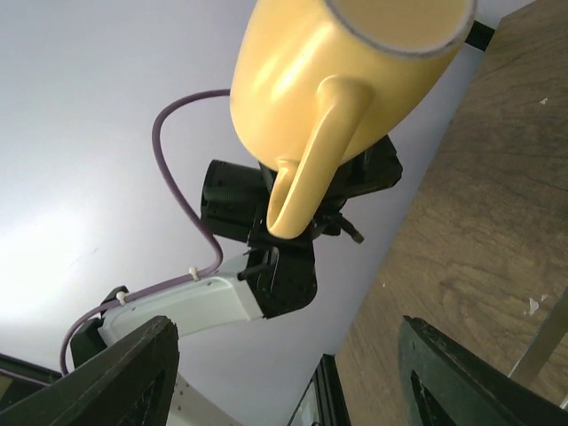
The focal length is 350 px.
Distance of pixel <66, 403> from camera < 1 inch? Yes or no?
no
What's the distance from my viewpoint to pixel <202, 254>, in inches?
roughly 28.8 inches
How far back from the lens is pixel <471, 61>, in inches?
roughly 25.9 inches
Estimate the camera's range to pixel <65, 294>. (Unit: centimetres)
roughly 75.7 centimetres
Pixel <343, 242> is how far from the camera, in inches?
roughly 29.2 inches
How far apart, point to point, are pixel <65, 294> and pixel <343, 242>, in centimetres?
roughly 62.2 centimetres
